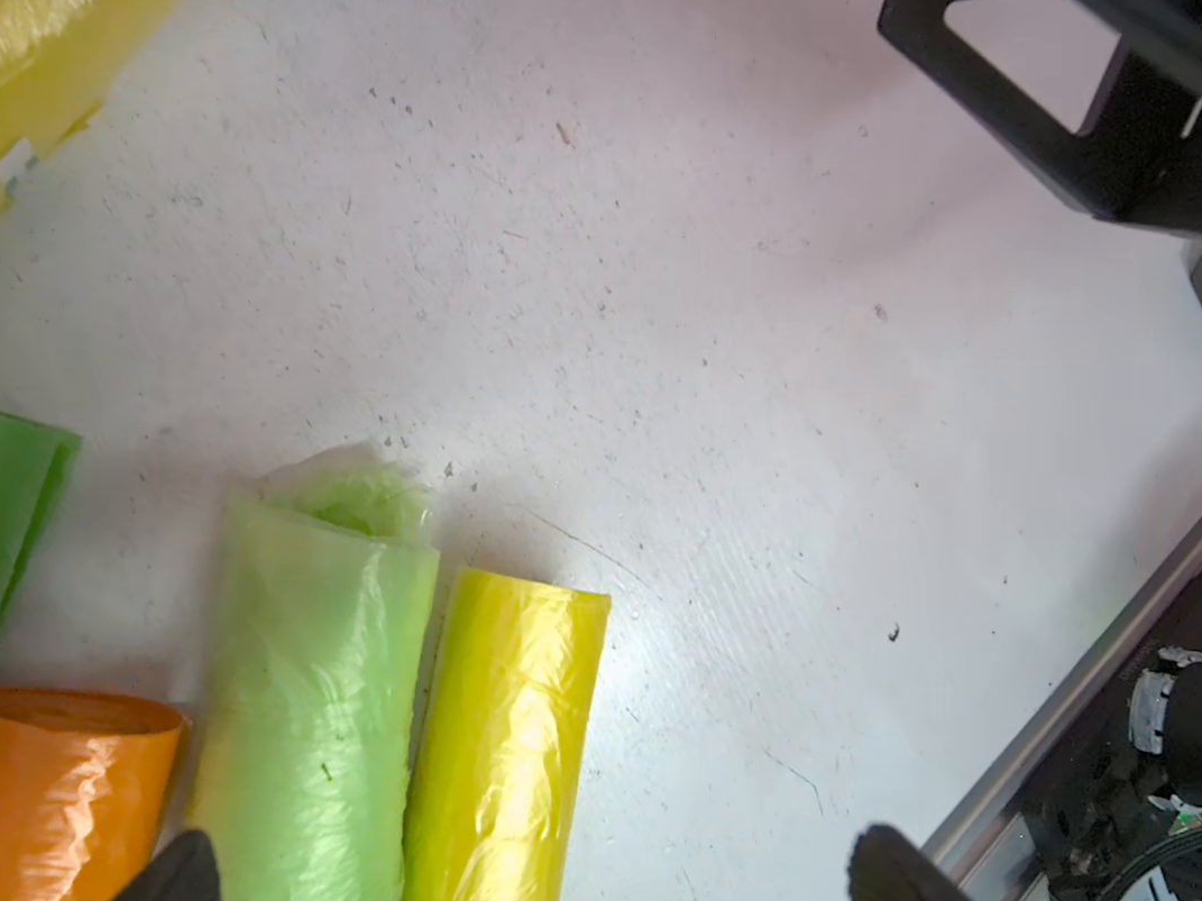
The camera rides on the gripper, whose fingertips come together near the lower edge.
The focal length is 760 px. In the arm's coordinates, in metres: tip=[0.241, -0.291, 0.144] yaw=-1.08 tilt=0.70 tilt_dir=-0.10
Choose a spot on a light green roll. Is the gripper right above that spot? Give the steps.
Light green roll: at (309, 746)
Spot straight below the gripper: (373, 730)
Error right in the picture ≈ -0.013 m
Error up in the picture ≈ -0.002 m
Picture right, in the arm's axes = (cos(yaw), sin(yaw)) = (cos(-1.08), sin(-1.08)) = (0.471, -0.882)
Picture up, in the arm's axes = (-sin(yaw), cos(yaw)) = (0.882, 0.471)
Move = error right × picture right + error up × picture up = -0.013 × (0.471, -0.882) + (-0.002) × (0.882, 0.471) = (-0.008, 0.011) m
Target = tip + move = (0.241, -0.291) + (-0.008, 0.011) = (0.233, -0.280) m
Length of the move = √((-0.008)² + 0.011²) = 0.014 m
Lined up (within 0.02 m)? 0.014 < 0.02, so yes
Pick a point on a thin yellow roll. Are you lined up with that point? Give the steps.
Thin yellow roll: at (494, 720)
Spot straight below the gripper: (373, 730)
Error right in the picture ≈ 0.033 m
Error up in the picture ≈ -0.003 m
Picture right, in the arm's axes = (cos(yaw), sin(yaw)) = (cos(-1.08), sin(-1.08)) = (0.471, -0.882)
Picture up, in the arm's axes = (-sin(yaw), cos(yaw)) = (0.882, 0.471)
Move = error right × picture right + error up × picture up = 0.033 × (0.471, -0.882) + (-0.003) × (0.882, 0.471) = (0.013, -0.031) m
Target = tip + move = (0.241, -0.291) + (0.013, -0.031) = (0.254, -0.322) m
Length of the move = √(0.013² + (-0.031)²) = 0.034 m
Lined up (within 0.02 m)? 0.034 ≥ 0.02, so no
